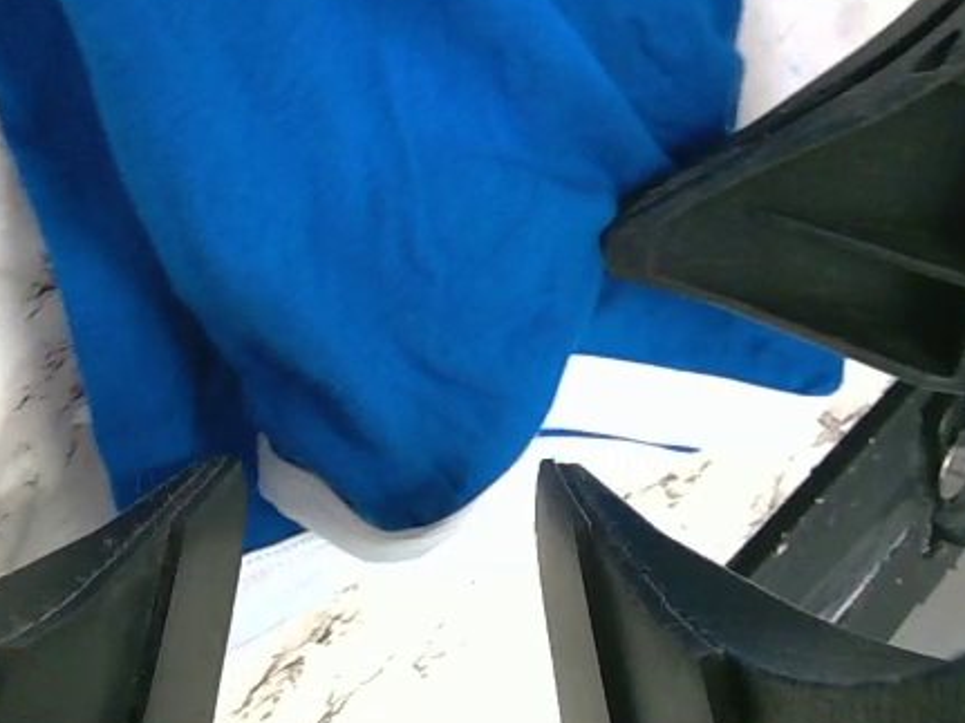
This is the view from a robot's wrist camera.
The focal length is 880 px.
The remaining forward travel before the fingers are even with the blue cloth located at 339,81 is 47 mm.
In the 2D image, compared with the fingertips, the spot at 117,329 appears higher.
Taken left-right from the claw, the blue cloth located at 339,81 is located 8 mm to the left.
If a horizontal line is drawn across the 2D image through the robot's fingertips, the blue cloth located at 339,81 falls above it.
